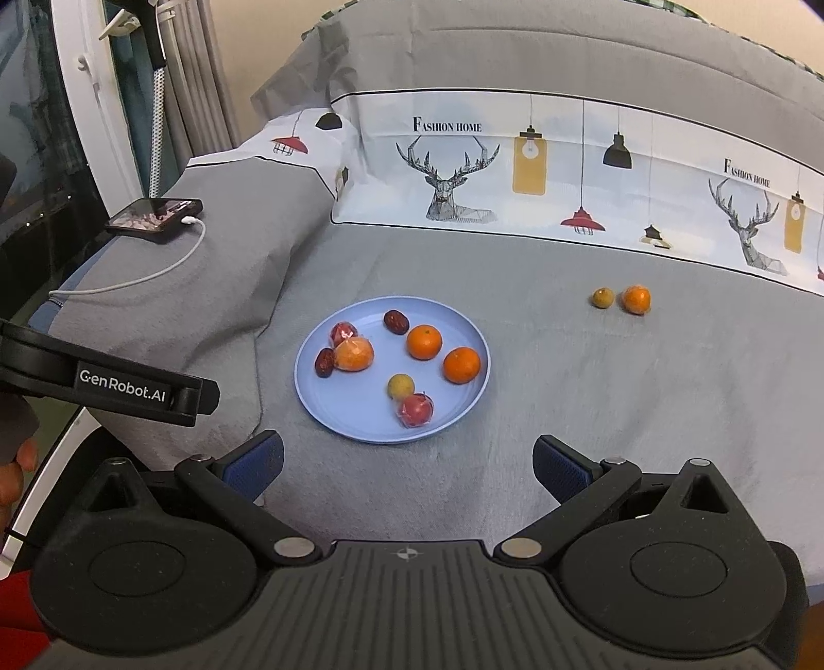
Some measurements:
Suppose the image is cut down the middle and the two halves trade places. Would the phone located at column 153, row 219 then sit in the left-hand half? no
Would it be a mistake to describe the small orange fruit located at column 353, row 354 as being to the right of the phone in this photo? no
